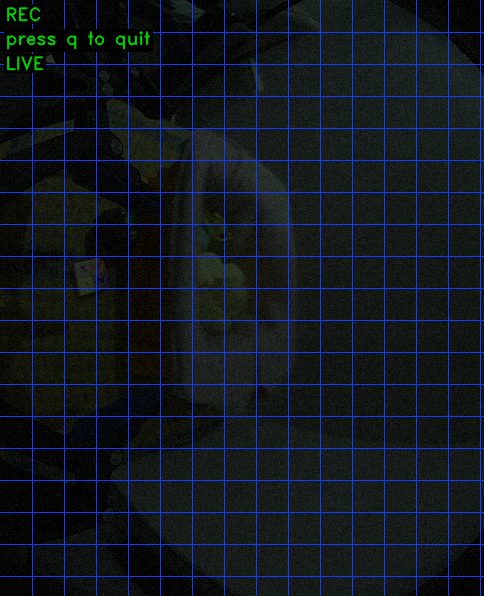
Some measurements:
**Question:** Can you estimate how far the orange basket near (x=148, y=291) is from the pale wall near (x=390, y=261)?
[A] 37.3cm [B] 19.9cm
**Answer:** A

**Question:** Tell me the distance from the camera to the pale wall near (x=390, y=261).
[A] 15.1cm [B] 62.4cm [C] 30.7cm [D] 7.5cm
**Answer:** C

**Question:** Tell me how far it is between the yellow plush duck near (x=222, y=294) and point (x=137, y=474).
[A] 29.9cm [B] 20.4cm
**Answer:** A

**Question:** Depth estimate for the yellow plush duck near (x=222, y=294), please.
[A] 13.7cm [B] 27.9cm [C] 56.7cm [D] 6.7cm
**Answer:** B

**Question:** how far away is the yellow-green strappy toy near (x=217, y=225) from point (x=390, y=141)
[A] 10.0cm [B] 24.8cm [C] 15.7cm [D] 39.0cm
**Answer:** D

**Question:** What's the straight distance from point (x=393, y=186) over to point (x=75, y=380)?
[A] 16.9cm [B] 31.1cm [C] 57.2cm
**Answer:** C

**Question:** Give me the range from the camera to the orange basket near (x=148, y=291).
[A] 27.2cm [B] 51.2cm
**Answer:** A

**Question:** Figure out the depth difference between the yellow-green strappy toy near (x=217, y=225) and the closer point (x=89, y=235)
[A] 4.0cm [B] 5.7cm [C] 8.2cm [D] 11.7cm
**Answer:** B

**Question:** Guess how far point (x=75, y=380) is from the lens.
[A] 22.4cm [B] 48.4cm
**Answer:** A

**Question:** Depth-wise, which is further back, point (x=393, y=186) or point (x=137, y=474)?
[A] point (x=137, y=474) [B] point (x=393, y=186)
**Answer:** B

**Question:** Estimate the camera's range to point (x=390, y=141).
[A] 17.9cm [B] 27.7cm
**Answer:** B

